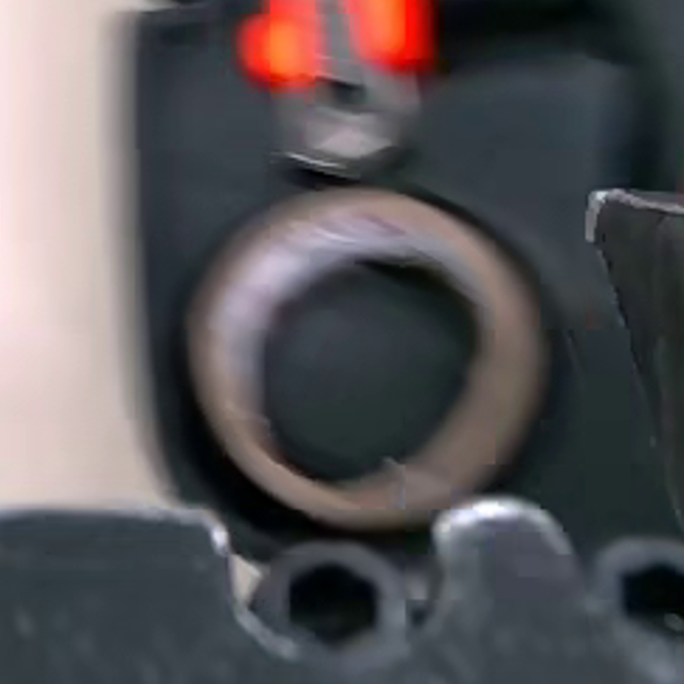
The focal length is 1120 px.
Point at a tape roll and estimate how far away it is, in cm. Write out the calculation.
Position in the image: (322, 235)
Endpoints: (217, 259), (510, 454)
Apparent size = sqrt((510 - 217)^2 + (454 - 259)^2) = 352 px
Real size ≈ 5.5 cm
Depth = focal length * real size / apparent size = 1120 * 5.5 / 352 = 17.5 cm
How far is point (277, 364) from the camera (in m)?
0.176
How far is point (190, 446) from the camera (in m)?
0.163
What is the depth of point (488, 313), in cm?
16.6
